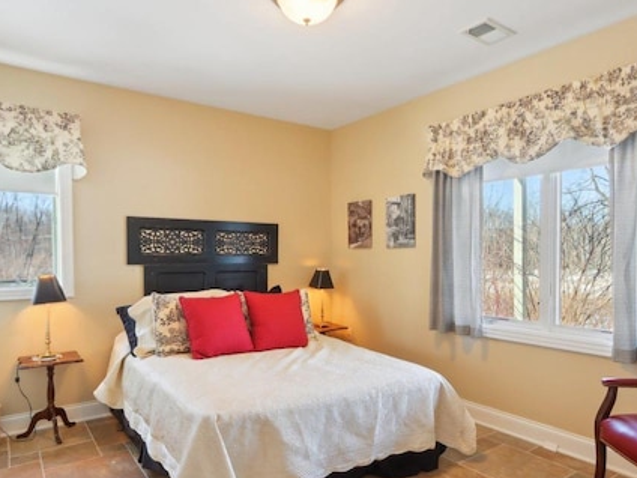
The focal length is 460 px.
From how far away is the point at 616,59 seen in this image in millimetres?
2586

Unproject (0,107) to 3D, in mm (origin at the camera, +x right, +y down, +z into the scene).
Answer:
(-2131, -882, 3257)

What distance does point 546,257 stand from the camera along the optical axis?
3.02 m

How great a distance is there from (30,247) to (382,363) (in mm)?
2643

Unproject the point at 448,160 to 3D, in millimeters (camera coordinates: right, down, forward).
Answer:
(991, -596, 3448)

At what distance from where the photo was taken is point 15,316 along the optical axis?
3.35m

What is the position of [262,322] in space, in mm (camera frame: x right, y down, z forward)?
(-405, 612, 3381)

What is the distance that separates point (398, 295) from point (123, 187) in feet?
8.00

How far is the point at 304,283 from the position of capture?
4.67 metres

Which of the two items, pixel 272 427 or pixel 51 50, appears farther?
pixel 51 50

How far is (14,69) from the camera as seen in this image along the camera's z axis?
3386mm

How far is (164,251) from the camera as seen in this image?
3915 mm

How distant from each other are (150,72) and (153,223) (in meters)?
1.16

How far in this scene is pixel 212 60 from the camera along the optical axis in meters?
3.22

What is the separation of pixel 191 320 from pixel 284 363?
73 cm

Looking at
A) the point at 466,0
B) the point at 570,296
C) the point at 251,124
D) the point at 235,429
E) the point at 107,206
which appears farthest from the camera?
the point at 251,124

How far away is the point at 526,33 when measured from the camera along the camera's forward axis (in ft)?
9.05

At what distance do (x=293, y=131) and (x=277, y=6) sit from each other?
86.1 inches

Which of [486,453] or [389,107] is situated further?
[389,107]

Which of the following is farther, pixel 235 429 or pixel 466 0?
pixel 466 0

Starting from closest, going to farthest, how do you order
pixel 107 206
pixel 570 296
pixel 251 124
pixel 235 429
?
pixel 235 429, pixel 570 296, pixel 107 206, pixel 251 124

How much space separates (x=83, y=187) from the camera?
360 cm

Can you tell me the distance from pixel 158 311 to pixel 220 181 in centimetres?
144
